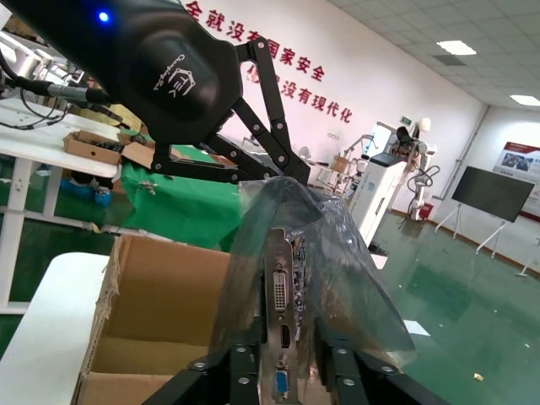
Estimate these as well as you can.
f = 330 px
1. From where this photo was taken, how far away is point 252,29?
Roughly 5645 mm
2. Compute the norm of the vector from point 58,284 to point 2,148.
Roughly 832 mm
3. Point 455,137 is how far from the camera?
Roughly 7359 mm
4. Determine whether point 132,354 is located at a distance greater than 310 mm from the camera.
Yes
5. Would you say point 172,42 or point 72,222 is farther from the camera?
Point 72,222
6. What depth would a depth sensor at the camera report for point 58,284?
Roughly 573 mm
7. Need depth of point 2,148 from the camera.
Roughly 1111 mm
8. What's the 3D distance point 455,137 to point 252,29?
Roughly 4991 mm
